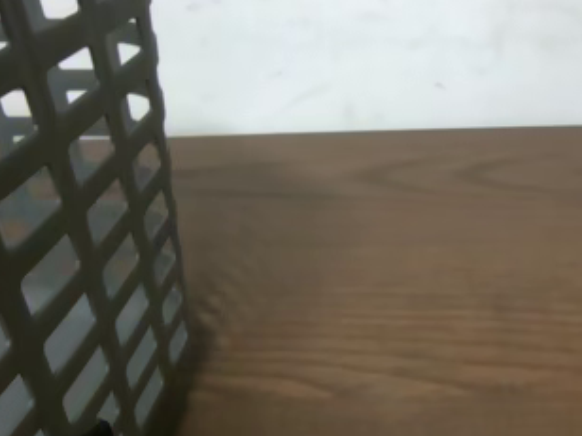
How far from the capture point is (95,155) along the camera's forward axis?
22.0 cm

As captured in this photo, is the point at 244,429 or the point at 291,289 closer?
the point at 244,429

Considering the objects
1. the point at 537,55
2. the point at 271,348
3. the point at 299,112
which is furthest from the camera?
the point at 299,112

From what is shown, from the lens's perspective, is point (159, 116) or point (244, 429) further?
point (244, 429)

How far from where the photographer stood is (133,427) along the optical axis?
259 mm

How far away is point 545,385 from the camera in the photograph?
0.996ft

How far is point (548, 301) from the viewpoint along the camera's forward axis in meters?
0.36

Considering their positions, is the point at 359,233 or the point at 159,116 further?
the point at 359,233

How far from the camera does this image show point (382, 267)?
0.41m

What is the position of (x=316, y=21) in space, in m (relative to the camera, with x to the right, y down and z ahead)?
(0.025, -0.174, 0.557)

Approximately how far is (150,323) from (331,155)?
0.34m

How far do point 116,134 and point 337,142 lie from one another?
393mm

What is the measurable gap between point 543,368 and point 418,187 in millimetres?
219

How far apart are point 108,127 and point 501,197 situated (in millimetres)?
339

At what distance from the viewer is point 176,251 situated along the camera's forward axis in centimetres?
29.0

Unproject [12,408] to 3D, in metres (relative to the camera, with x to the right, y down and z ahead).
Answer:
(-0.078, 0.055, 0.189)

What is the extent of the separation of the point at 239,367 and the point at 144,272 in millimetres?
119

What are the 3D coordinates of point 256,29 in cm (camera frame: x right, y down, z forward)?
(-2.8, -16.8, 56.9)

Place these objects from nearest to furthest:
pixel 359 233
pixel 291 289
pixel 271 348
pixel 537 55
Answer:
1. pixel 271 348
2. pixel 291 289
3. pixel 359 233
4. pixel 537 55

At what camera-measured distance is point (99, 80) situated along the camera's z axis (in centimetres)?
20.9

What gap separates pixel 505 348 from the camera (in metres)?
0.33

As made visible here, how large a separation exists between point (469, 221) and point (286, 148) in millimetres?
213

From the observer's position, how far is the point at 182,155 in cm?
60.8
